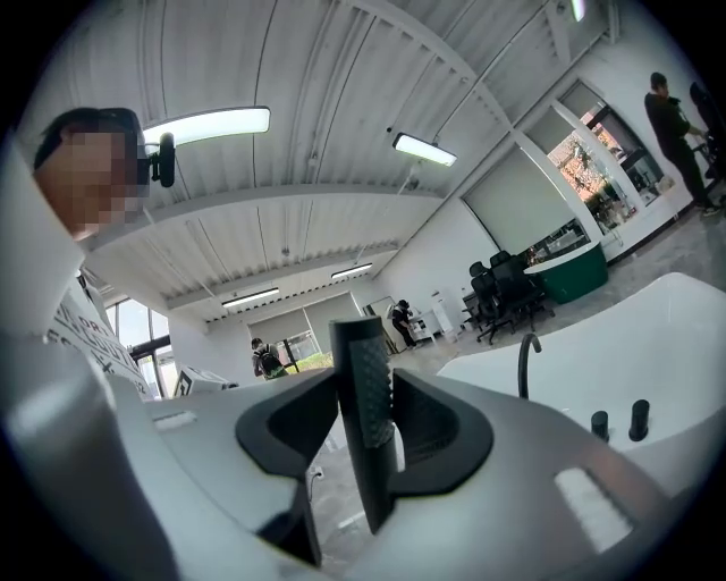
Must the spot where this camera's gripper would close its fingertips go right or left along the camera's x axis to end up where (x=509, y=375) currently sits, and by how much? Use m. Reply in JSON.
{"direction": "right", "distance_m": 0.884}

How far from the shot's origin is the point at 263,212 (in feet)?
6.203

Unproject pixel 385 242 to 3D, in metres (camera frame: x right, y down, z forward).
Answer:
(0.477, -1.161, 4.414)

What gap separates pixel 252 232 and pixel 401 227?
10.283 ft

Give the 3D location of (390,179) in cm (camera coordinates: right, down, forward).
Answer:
(36.7, -164.6, 237.9)

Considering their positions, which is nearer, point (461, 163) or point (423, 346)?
point (461, 163)

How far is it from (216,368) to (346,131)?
5492 mm

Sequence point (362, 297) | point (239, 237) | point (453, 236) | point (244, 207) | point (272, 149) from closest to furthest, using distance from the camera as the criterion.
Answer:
point (272, 149) < point (244, 207) < point (239, 237) < point (453, 236) < point (362, 297)

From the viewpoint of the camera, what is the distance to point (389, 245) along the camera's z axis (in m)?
4.550

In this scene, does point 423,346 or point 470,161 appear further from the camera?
point 423,346

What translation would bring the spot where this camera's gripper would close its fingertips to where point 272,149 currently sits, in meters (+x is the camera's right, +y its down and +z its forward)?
(-0.895, -1.363, 1.140)

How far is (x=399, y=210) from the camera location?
3244 millimetres

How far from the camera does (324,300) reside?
479.4cm

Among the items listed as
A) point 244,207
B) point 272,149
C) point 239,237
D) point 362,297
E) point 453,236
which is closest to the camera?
point 272,149

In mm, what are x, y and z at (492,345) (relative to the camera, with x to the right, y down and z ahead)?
(1842, 873, 2092)

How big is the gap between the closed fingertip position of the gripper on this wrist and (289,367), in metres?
5.058

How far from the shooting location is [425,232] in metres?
4.027

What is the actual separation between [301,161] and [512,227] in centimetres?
361.6

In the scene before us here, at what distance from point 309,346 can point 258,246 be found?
117.91 inches

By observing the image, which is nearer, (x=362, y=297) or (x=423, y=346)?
(x=423, y=346)

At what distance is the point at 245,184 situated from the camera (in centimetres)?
142.1

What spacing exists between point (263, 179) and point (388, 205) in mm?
2135

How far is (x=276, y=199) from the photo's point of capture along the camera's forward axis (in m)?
1.612

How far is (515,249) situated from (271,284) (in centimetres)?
515.8

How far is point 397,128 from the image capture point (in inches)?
61.67

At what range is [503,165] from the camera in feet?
7.423

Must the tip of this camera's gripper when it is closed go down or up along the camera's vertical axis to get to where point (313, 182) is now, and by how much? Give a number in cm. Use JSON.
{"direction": "up", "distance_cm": 132.8}
